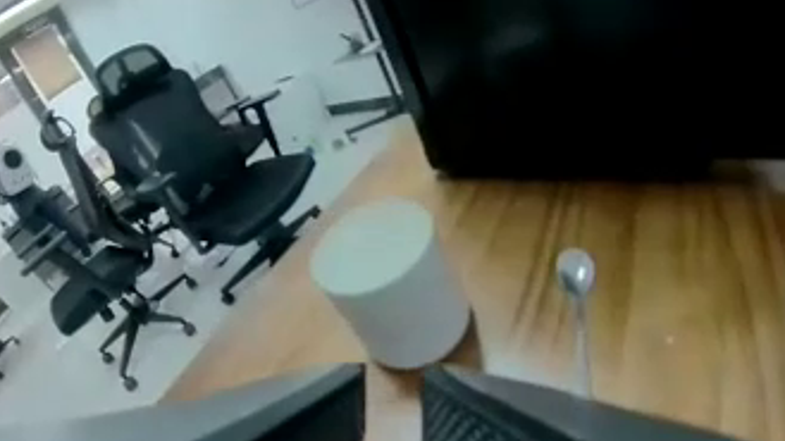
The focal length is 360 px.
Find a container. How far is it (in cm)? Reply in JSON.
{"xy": [394, 282], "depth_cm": 18.7}
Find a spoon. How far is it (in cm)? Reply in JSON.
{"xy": [578, 277], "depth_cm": 23.1}
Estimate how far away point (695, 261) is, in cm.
20.5
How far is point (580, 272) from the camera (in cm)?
23.2
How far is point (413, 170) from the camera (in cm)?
44.9
